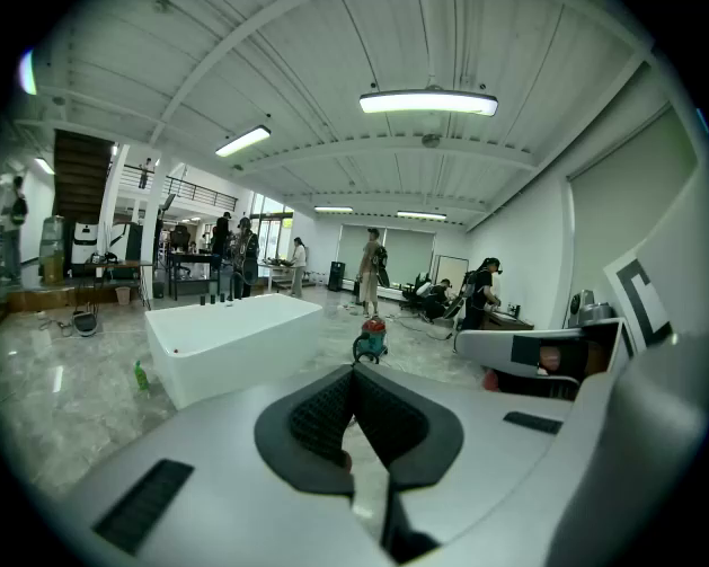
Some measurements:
Please tell me the depth of the spot at pixel (388, 241) as seen from the camera. Round it.
5.2 m, roughly.
Please tell me the depth of the vacuum at (371, 338) as seen from the camera. Round it.
2.1 m, roughly.
Please tell me the depth of the spot at pixel (434, 359) as seen from the camera. Round it.
2.2 m, roughly.
Please tell me the depth of the spot at pixel (321, 277) as seen from the camera. Round it.
5.7 m, roughly.
Please tell me the depth of the spot at pixel (238, 353) as seen from the camera. Round it.
0.9 m, roughly.
